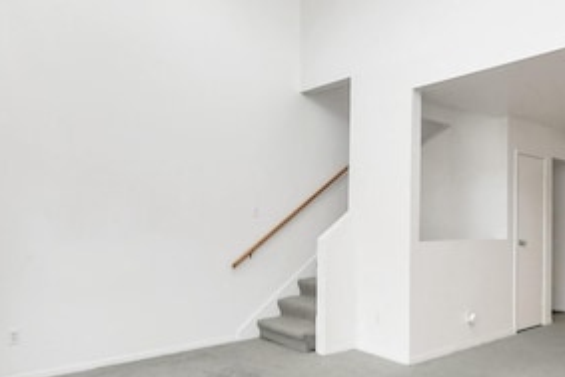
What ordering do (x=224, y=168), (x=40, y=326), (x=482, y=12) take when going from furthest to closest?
(x=224, y=168)
(x=40, y=326)
(x=482, y=12)

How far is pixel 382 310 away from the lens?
14.4 ft

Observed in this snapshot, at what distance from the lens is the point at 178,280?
4.85 metres

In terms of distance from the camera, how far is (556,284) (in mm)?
6431

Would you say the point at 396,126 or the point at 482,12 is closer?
the point at 482,12

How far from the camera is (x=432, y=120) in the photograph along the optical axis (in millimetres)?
5189

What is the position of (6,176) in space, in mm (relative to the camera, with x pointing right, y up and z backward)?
(-1935, 67, -4236)

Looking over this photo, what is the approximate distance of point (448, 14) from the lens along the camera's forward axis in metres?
3.91

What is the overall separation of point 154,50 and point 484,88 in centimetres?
286

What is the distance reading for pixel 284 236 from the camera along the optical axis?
5472 millimetres

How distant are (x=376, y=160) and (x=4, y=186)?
2.85 meters

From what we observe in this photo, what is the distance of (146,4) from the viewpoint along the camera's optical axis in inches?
191

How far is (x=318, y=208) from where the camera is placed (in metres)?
5.74

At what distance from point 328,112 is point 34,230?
3053 millimetres

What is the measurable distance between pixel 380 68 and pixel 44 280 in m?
3.20

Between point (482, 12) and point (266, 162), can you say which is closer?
point (482, 12)

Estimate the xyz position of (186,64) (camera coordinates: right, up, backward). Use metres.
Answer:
(-0.80, 1.11, -5.00)

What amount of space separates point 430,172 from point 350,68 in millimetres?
1638

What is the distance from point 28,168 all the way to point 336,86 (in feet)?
9.08

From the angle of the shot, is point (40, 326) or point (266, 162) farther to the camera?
point (266, 162)

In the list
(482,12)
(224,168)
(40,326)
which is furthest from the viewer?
(224,168)

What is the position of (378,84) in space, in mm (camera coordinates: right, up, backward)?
(896, 922, -4581)

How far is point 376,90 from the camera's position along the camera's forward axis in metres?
4.60
